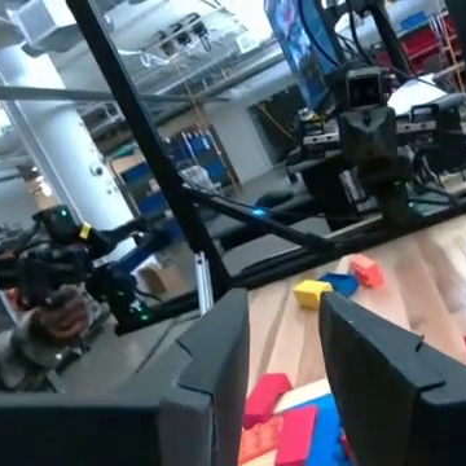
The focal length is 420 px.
For the jaws to point directly at the orange block located at (x=260, y=438), the camera frame direction is down.
